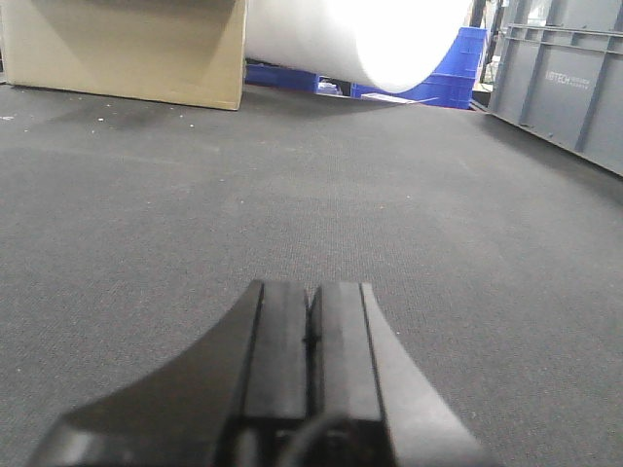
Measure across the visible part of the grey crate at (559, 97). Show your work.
Actual span ≈ 23.2 cm
Edges: (556, 143), (565, 29)
Span in the image = sqrt((565 - 556)^2 + (143 - 29)^2) = 114 px
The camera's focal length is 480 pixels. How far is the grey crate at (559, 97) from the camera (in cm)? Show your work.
Distance = focal length * actual span / span in the image = 480 * 23.2 / 114 = 97.7 cm
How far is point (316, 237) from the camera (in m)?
0.479
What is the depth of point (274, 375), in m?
0.080
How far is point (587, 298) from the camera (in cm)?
43.1
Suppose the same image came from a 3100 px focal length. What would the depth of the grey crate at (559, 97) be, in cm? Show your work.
Distance = focal length * actual span / span in the image = 3100 * 23.2 / 114 = 630.9 cm
